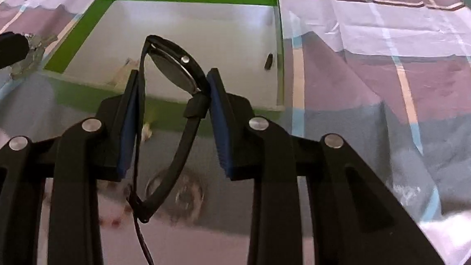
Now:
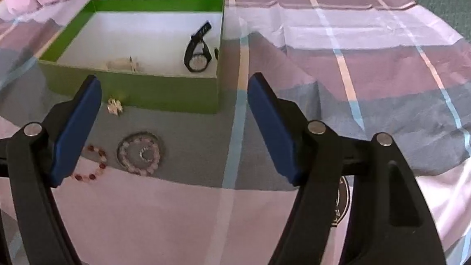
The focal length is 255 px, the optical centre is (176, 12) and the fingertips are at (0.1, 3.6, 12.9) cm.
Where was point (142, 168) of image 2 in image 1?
[179, 215]
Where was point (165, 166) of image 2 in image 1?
[209, 213]
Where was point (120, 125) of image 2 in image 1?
[149, 156]
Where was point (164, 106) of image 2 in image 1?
[206, 133]
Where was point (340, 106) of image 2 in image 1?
[403, 130]
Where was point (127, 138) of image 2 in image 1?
[159, 174]
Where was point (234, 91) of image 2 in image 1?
[290, 111]
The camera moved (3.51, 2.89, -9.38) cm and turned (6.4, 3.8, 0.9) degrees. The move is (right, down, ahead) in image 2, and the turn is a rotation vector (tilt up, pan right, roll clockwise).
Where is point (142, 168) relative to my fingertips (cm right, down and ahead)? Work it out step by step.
Same point in image 1: (179, 215)
Lens distortion: too large to triangulate
Estimated depth ≈ 25.9 cm
Right of the camera ≈ -4.1 cm
Down from the camera ≈ 18.5 cm
Offset = (right, down, depth) − fingertips = (-4.1, 18.5, 25.9) − (0.1, 3.6, 12.9) = (-4.2, 14.9, 13.0) cm
Would closing now pinch that exact spot? no
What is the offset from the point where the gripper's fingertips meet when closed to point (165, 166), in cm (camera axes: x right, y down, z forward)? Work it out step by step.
Same point in image 1: (209, 213)
Lens distortion: too large to triangulate
Estimated depth ≈ 26.0 cm
Right of the camera ≈ -1.3 cm
Down from the camera ≈ 18.1 cm
Offset = (right, down, depth) − fingertips = (-1.3, 18.1, 26.0) − (0.1, 3.6, 12.9) = (-1.4, 14.5, 13.1) cm
Would closing now pinch that exact spot? no
